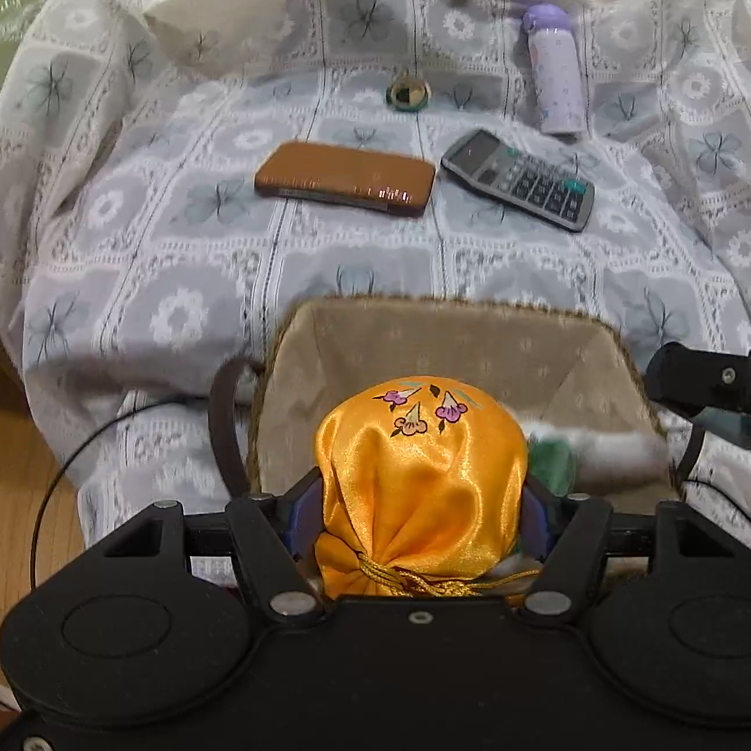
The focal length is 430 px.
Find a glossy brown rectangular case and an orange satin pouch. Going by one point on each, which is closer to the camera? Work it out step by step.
Glossy brown rectangular case: pixel (394, 183), depth ≈ 33.9 cm
Orange satin pouch: pixel (423, 461), depth ≈ 11.9 cm
Compare the depths: 11.9 < 33.9
Answer: orange satin pouch
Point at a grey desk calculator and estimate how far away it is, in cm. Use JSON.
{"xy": [497, 170], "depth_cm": 38.6}
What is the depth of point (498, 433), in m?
0.128
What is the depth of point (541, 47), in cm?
42.5
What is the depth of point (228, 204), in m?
0.324
